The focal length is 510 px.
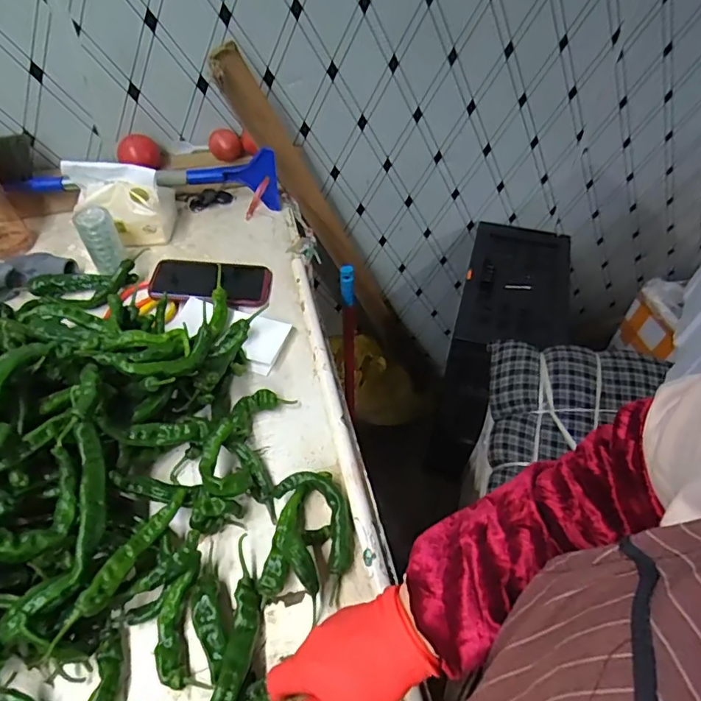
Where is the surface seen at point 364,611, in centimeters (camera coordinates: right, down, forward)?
(1.0, 19.2, 37.5)

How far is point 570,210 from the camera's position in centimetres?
153.7

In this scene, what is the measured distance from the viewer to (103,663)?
46.0 centimetres

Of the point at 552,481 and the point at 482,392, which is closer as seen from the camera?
the point at 552,481

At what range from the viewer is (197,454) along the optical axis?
59.6 centimetres

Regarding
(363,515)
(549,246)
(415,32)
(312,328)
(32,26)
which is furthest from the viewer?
(549,246)

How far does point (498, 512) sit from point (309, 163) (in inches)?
35.43

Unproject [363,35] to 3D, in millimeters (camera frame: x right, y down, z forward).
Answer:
(24, -584, 948)

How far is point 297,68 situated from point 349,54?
0.11 m

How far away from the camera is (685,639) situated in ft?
0.58

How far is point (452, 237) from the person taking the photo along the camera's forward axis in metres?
1.41

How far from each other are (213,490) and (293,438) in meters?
0.13

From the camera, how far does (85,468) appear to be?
20.06 inches

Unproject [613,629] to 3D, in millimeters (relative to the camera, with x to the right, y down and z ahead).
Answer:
(104, 111, 202)

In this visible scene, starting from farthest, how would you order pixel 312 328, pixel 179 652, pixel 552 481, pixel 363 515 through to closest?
1. pixel 312 328
2. pixel 363 515
3. pixel 179 652
4. pixel 552 481

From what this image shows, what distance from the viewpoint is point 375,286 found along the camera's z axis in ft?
4.62

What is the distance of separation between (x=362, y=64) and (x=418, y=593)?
37.95 inches

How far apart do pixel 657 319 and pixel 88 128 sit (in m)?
1.56

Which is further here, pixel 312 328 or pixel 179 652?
pixel 312 328

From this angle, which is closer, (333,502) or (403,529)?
(333,502)

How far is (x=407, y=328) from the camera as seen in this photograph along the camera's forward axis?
1.58 m

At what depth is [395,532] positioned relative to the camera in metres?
1.45

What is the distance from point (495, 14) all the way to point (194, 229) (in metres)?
0.84
